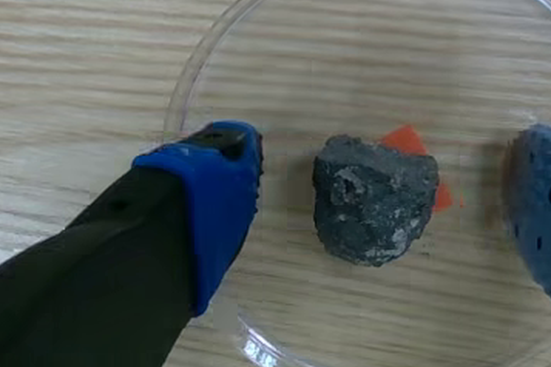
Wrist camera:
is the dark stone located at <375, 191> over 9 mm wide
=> Yep.
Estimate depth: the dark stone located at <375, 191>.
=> 107 mm.
